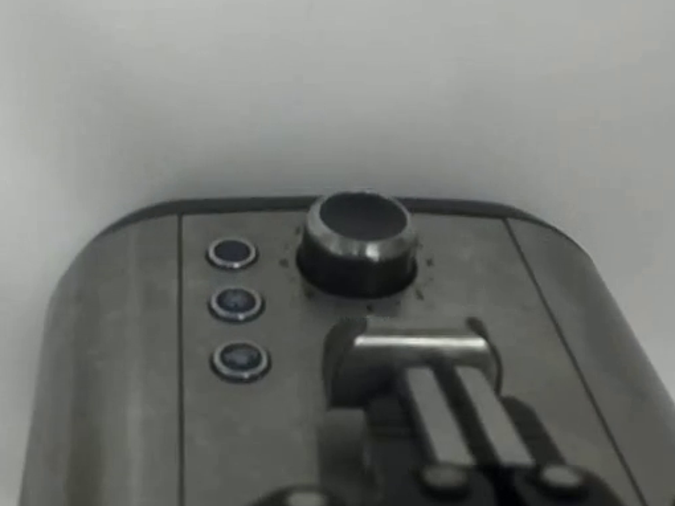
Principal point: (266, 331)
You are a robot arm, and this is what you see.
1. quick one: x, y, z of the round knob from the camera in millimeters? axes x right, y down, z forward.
(19, -18, 199)
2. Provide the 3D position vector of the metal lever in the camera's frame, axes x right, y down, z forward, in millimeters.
(27, 2, 174)
